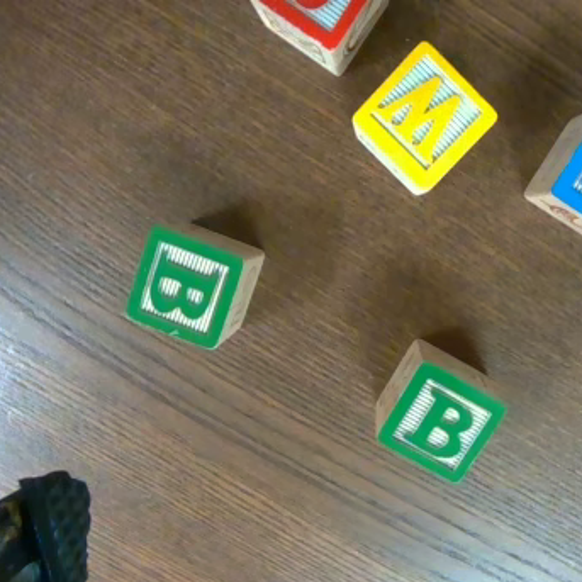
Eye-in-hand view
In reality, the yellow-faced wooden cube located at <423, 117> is 1.2 in wide.
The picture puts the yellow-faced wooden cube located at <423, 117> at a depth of 5.9 in.
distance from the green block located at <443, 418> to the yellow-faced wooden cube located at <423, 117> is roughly 3.4 in
